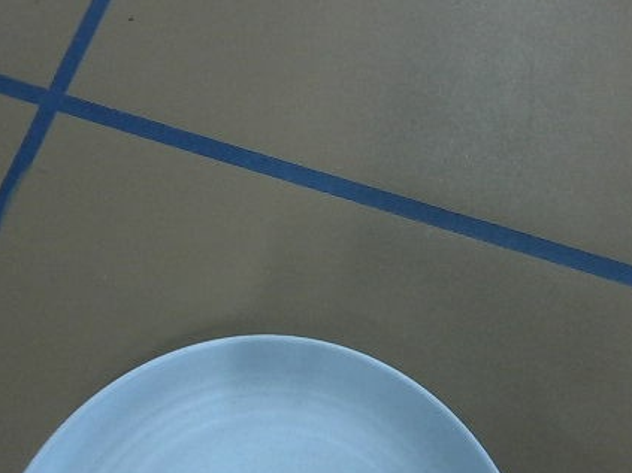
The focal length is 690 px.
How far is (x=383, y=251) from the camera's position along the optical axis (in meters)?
0.34

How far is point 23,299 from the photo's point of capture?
346 millimetres

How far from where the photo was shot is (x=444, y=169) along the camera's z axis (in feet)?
1.15

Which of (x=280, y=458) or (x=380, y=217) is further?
(x=380, y=217)

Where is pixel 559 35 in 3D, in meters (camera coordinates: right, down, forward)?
(0.130, -0.108, 0.367)

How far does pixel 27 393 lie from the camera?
0.33 meters

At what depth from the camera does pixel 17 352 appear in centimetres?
33.8

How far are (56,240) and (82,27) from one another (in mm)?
120

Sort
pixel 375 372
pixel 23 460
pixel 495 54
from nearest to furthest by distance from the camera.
pixel 375 372, pixel 23 460, pixel 495 54

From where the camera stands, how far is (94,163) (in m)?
0.36

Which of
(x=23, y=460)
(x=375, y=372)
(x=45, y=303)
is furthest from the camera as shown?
(x=45, y=303)

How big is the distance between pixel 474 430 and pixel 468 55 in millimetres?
194

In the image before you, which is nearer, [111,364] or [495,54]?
[111,364]

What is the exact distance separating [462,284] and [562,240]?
5.5 centimetres

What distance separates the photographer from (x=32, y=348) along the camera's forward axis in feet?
1.11

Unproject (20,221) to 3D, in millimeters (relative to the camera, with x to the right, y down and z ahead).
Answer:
(-148, -7, 358)

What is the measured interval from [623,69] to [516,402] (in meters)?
0.18

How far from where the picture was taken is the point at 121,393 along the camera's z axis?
0.31 meters

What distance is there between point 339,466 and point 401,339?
0.215 ft

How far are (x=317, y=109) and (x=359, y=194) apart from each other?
0.05 m

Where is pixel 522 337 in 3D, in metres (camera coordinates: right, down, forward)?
(0.099, 0.049, 0.324)

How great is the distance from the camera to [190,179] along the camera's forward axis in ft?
1.17
